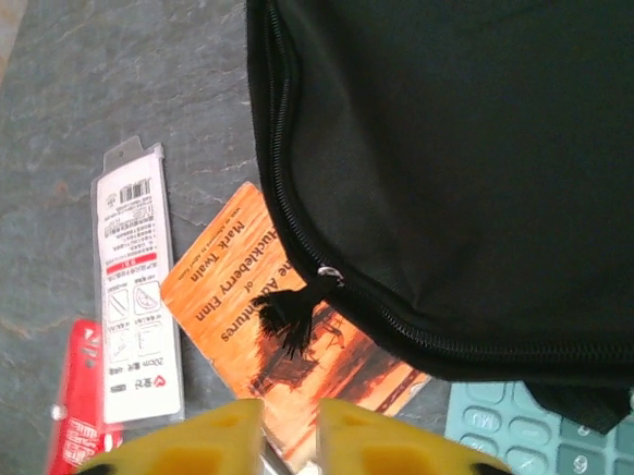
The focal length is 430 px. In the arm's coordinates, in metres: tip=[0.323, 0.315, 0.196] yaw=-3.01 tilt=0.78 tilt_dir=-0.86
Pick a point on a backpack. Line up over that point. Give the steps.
Backpack: at (446, 142)
Spot straight below the gripper: (426, 368)
Gap right in the image ≈ 0.026 m
Gap up in the image ≈ 0.091 m
Image right, in the arm's axes = (cos(yaw), sin(yaw)) = (cos(-3.01), sin(-3.01)) = (-0.991, -0.131)
Image up, in the arm's axes = (-sin(yaw), cos(yaw)) = (0.131, -0.991)
Move = gap right × image right + gap up × image up = 0.026 × (-0.991, -0.131) + 0.091 × (0.131, -0.991) = (-0.014, -0.094) m
New position = tip + move = (0.323, 0.315) + (-0.014, -0.094) = (0.309, 0.221) m
Distance to move = √((-0.014)² + (-0.094)²) = 0.095 m
Lined up before moving (within 0.02 m)? 0.095 ≥ 0.02, so no
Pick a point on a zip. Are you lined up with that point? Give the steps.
Zip: at (528, 353)
Spot straight below the gripper: (426, 368)
Gap right in the image ≈ 0.048 m
Gap up in the image ≈ 0.011 m
Image right, in the arm's axes = (cos(yaw), sin(yaw)) = (cos(-3.01), sin(-3.01)) = (-0.991, -0.131)
Image up, in the arm's axes = (-sin(yaw), cos(yaw)) = (0.131, -0.991)
Move = gap right × image right + gap up × image up = 0.048 × (-0.991, -0.131) + 0.011 × (0.131, -0.991) = (-0.046, -0.017) m
New position = tip + move = (0.323, 0.315) + (-0.046, -0.017) = (0.277, 0.298) m
Distance to move = √((-0.046)² + (-0.017)²) = 0.049 m
Lined up (within 0.02 m)? 0.049 ≥ 0.02, so no
